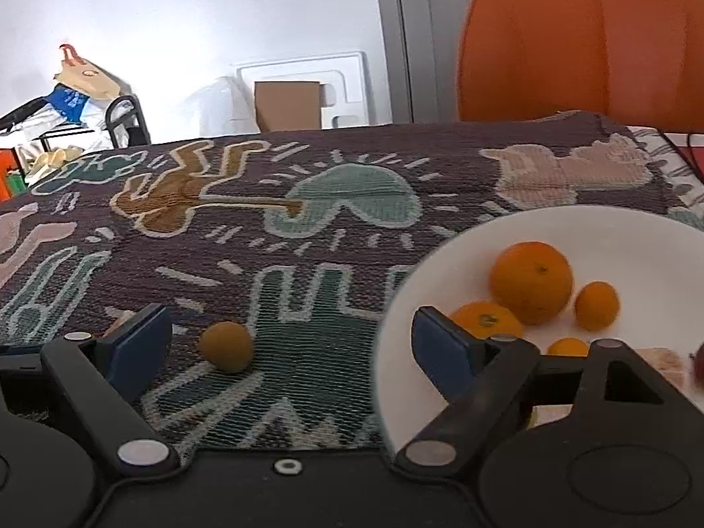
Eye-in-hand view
**Question:** If the white plate at 685,289 swapped spots with whatever lies at the centre of the frame, would the white plate at 685,289 head left or right? Answer in JSON.
**Answer:** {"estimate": "left"}

**Question:** If the photo were rotated a quarter turn counterclockwise, would the white plate at 685,289 end up nearer the top or bottom? Answer in JSON.
**Answer:** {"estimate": "top"}

**Question:** If you extend the line from the smaller orange at 597,304 through the small round yellow-brown fruit at 226,342 beyond the small round yellow-brown fruit at 226,342, does it keep heading right or left horizontally? Answer in JSON.
**Answer:** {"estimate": "left"}

**Question:** Measuring sideways from the small round yellow-brown fruit at 226,342, which edge of the frame, left or right, could a ruler reach in the shortest distance? Answer in JSON.
**Answer:** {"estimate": "left"}

